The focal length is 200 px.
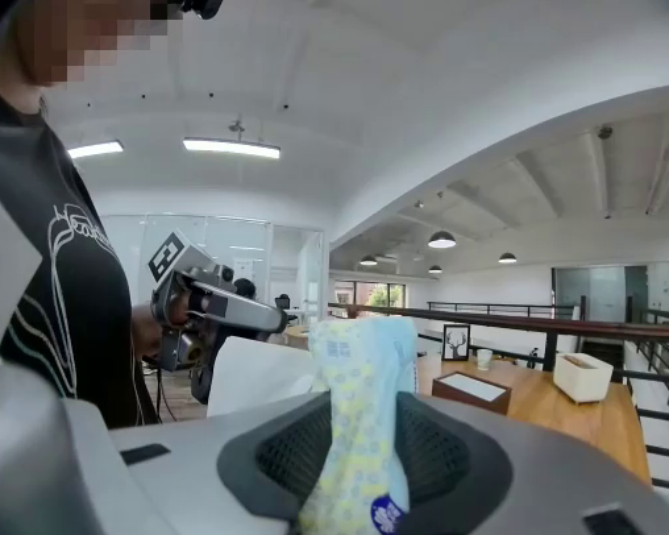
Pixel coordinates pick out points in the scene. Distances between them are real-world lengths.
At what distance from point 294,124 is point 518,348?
6716 millimetres

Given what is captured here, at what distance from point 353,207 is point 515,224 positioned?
193.93 inches

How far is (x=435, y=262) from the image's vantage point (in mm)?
6572

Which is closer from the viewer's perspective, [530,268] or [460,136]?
[460,136]

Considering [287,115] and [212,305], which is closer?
[212,305]

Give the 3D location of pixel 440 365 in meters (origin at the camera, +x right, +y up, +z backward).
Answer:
(0.529, -0.490, -0.836)

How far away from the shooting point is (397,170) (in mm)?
2185

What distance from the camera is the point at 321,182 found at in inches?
155.59

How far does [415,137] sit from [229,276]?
242.2 cm

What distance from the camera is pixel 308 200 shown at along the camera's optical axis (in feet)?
12.63

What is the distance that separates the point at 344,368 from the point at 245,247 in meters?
3.65

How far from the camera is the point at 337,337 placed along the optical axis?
0.11 metres

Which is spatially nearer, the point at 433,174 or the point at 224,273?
the point at 224,273

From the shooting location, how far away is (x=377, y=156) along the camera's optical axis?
2671 mm

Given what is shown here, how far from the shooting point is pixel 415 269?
6630 mm

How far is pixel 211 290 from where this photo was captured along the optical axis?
19.5 cm

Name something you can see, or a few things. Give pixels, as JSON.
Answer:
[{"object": "plain white sheet", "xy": [249, 378]}]

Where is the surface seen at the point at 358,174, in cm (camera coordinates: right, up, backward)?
(37.0, 153.7, -317.5)
